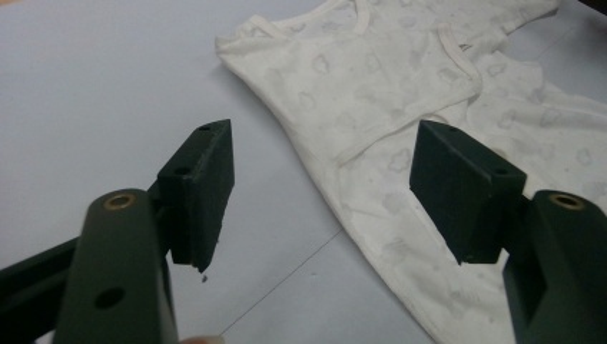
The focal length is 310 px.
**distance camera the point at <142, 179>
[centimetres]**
18.5 centimetres.

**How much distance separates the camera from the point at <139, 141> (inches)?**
7.8 inches.

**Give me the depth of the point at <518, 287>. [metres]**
0.070 metres.

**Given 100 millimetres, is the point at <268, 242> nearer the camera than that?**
No.

